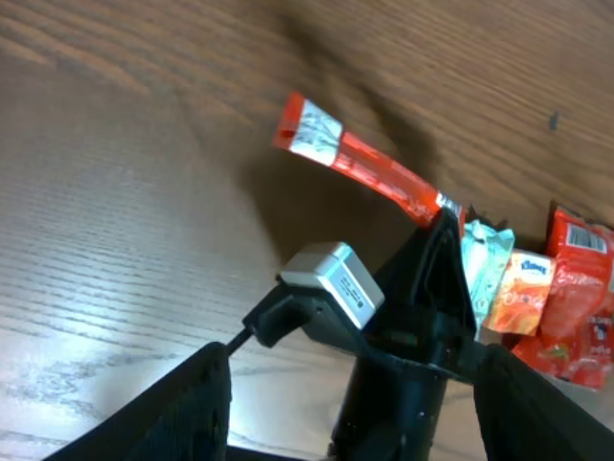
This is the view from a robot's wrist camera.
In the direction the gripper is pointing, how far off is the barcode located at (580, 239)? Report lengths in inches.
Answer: 11.8 inches
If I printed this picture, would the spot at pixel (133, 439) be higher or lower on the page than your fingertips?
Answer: lower
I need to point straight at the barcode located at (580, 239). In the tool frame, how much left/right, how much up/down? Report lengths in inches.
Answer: right 8.4 inches, then down 5.6 inches
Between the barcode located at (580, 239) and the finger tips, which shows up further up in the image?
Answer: the barcode located at (580, 239)
